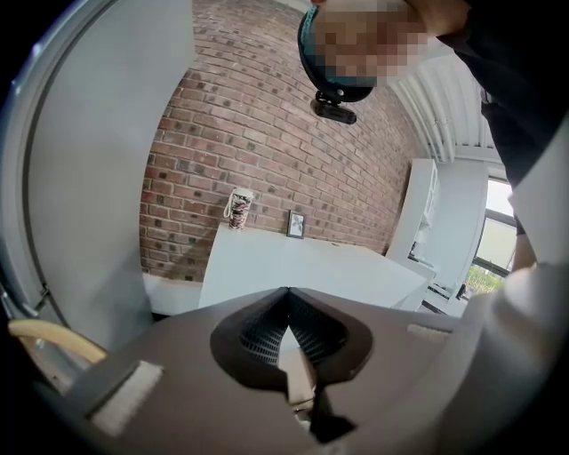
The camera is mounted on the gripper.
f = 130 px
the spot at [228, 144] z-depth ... 53.4 cm.
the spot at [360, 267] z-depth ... 56.0 cm.
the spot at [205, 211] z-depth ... 58.0 cm.
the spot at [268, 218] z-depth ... 71.8 cm.
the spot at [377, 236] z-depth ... 122.5 cm.
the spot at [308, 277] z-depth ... 36.5 cm.
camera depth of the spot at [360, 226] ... 105.5 cm.
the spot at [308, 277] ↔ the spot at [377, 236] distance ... 123.0 cm.
